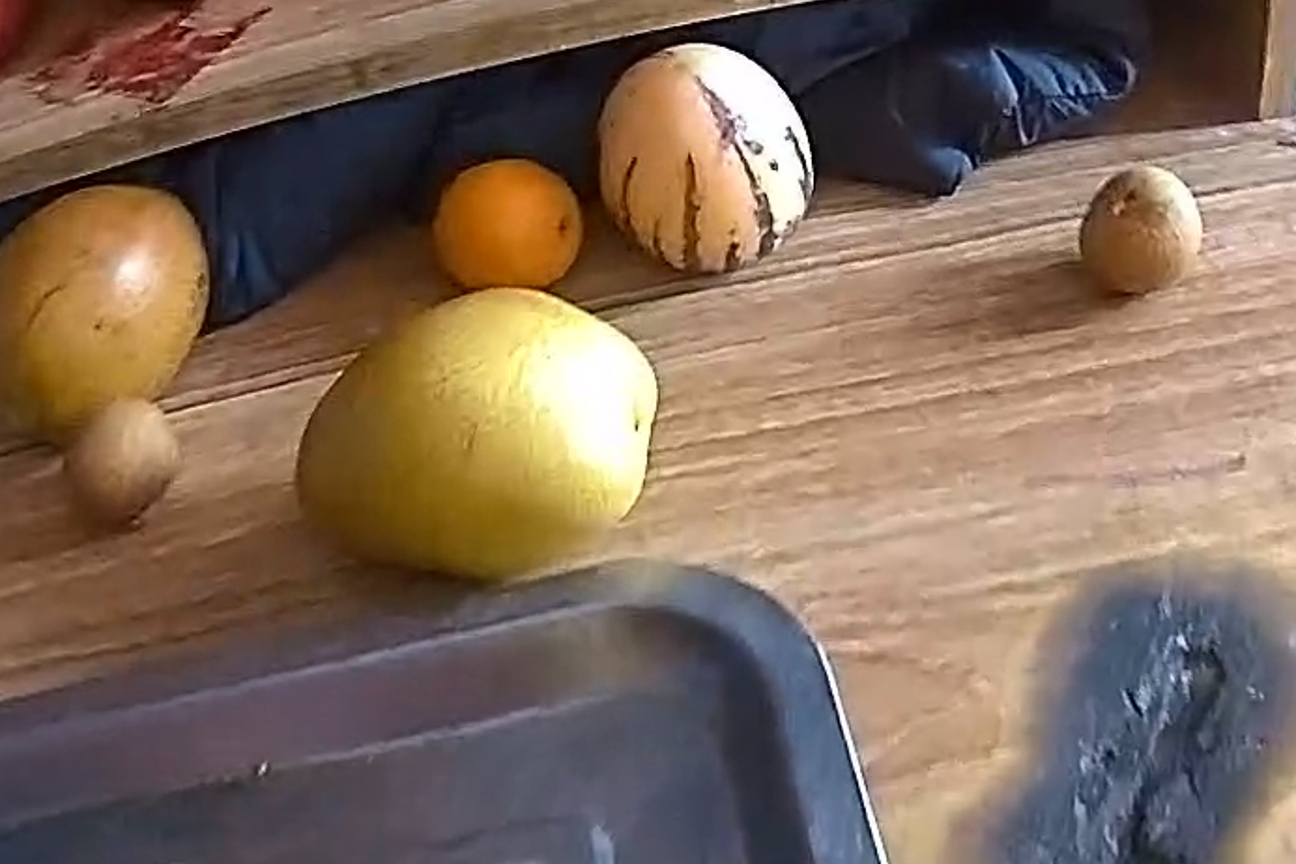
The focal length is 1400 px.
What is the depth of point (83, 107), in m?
0.31
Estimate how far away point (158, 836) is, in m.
0.25
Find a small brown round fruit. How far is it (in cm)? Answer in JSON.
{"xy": [122, 459], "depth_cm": 29.6}
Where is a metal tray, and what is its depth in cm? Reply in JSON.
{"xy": [829, 739], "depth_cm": 22.9}
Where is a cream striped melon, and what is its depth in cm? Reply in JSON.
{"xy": [702, 159], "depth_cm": 29.8}
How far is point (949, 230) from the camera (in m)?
0.33
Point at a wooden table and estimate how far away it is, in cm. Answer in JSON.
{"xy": [1222, 421], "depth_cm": 27.5}
